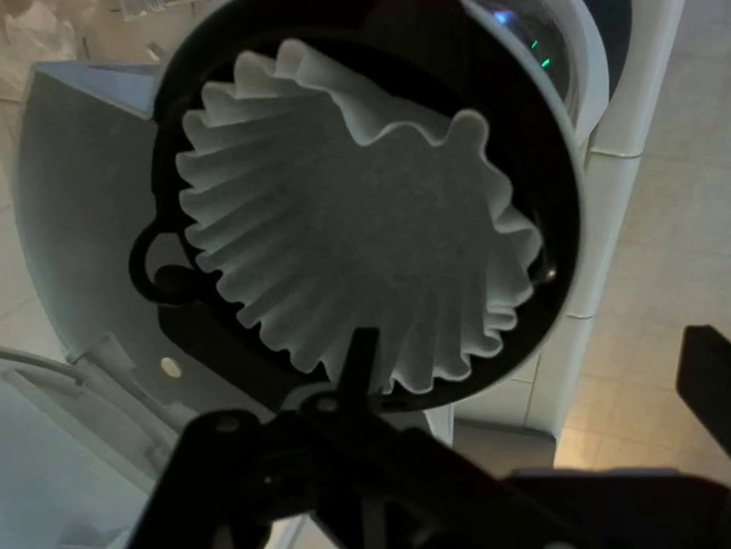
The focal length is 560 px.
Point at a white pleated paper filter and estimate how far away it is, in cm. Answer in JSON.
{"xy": [359, 229], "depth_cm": 24.2}
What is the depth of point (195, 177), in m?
0.191
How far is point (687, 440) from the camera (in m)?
1.822
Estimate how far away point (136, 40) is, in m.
0.490
